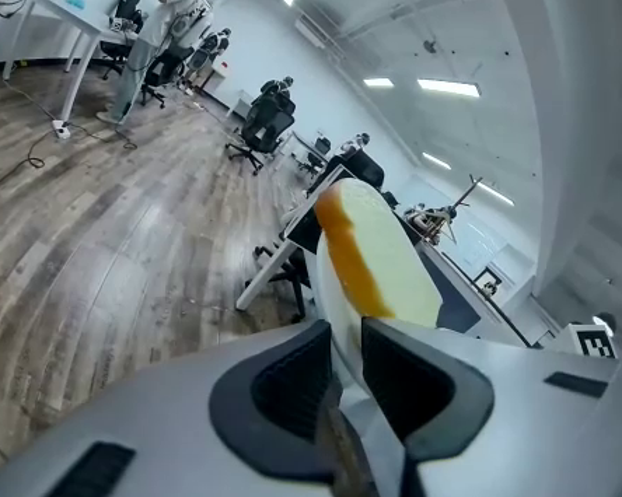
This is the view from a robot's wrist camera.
(1) The point at column 297, row 402 nearer to the lens than the point at column 472, row 212? Format: JSON
Solution: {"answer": true}
(2) Along the camera's viewing axis, how much farther is the point at column 345, row 116 than the point at column 257, row 70, in meters? Format: JSON
Solution: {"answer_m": 0.83}
(3) What distance separates the point at column 484, row 314 from the camera, in meters? Format: JSON
Solution: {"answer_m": 0.41}
(4) Estimate depth: the point at column 236, row 259. (in meters) Format: JSON
Solution: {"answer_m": 1.56}
(5) The point at column 357, row 48 — depth, in meters? Format: JSON
Solution: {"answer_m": 3.46}
(6) How far are the point at column 236, row 259 and the point at column 345, row 116 from each other, in meters? Format: JSON
Solution: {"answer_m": 4.69}
